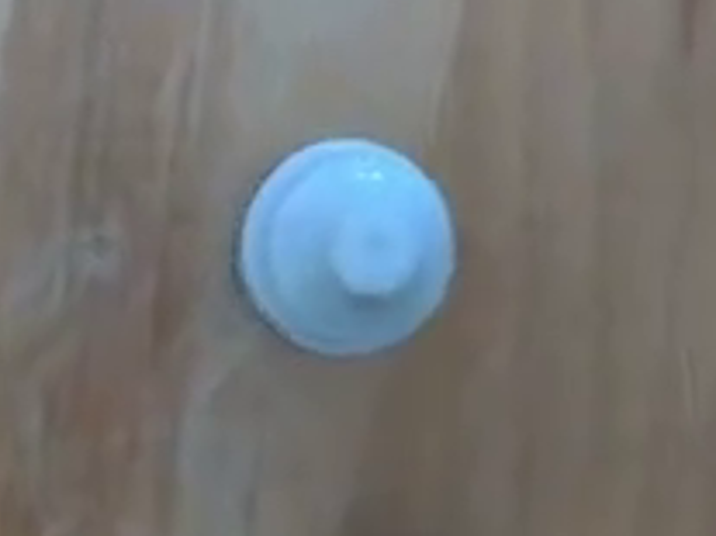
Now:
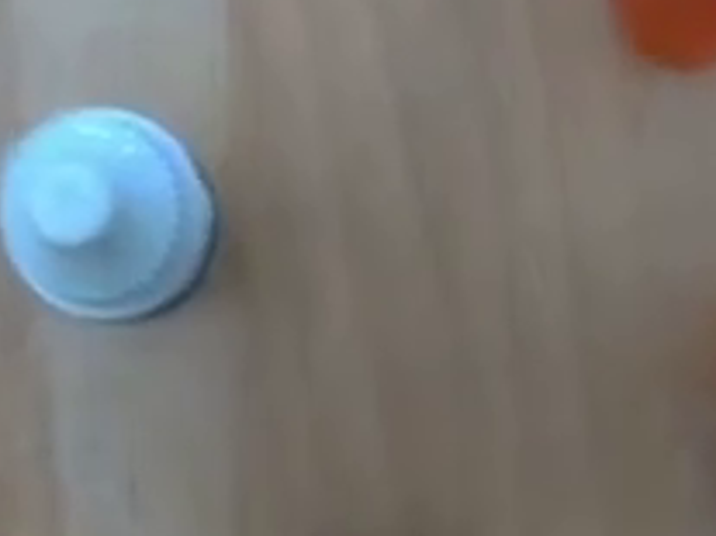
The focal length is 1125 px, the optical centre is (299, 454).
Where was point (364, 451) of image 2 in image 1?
[487, 508]
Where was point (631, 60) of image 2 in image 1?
out of view
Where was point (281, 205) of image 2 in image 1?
[462, 252]
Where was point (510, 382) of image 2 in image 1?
[641, 469]
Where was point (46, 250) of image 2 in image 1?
[314, 287]
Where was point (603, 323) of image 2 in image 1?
out of view
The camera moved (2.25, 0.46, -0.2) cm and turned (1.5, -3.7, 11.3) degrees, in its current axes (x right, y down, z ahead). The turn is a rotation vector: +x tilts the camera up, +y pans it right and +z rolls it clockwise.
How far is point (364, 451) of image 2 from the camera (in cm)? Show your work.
Same point in image 1: (487, 508)
Lens distortion: small
With the camera's turn undone = (487, 508) rotated by (-1.5, 3.7, -11.3) degrees = (572, 493)
Disparity in x = 572 − 364 = 208 px
Pixels from centre = 572 − 299 = 273 px
Depth = (focal length × move right − pixels from centre × move ahead) / disparity = (1125 × 2.25 − 273 × (-0.2)) / 208 = (2531.25 − (-54.6)) / 208 = 2585.85 / 208 = 12.4 cm
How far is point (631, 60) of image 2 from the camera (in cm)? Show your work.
Same point in image 1: out of view, so can't triangulate
Depth ≈ 11.8 cm
